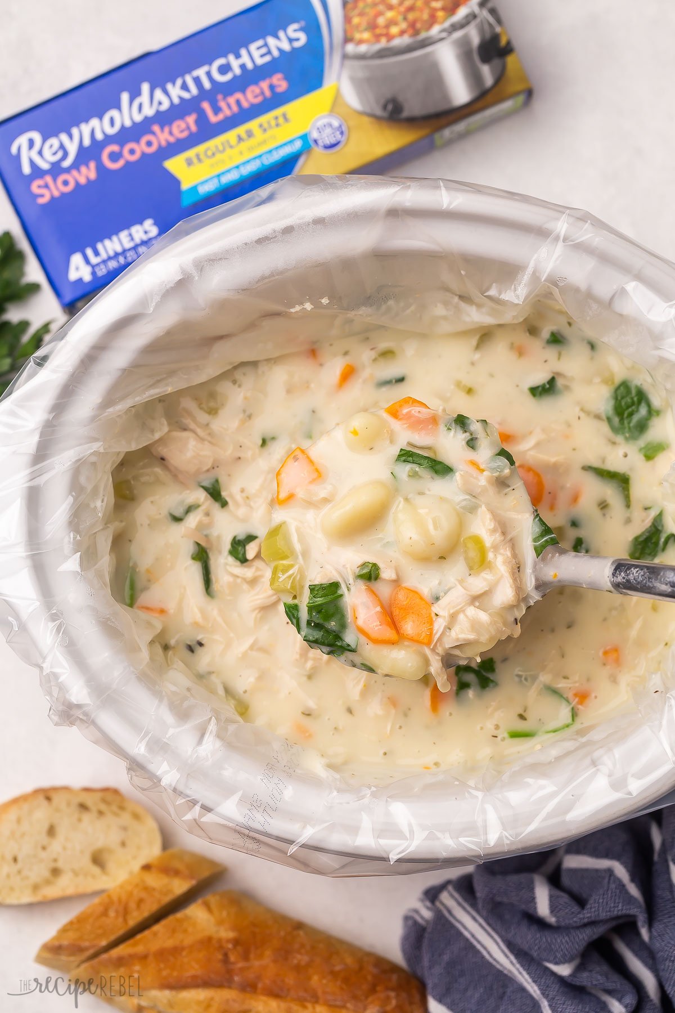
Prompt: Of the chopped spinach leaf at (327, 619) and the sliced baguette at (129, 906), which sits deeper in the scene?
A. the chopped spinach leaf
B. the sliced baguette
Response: B

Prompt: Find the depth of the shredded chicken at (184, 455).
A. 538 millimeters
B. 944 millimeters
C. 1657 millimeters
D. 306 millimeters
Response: A

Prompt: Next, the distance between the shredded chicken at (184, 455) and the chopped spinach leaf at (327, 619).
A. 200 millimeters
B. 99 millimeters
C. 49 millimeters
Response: B

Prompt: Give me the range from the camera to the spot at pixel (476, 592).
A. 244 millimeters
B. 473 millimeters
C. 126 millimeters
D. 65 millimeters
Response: B

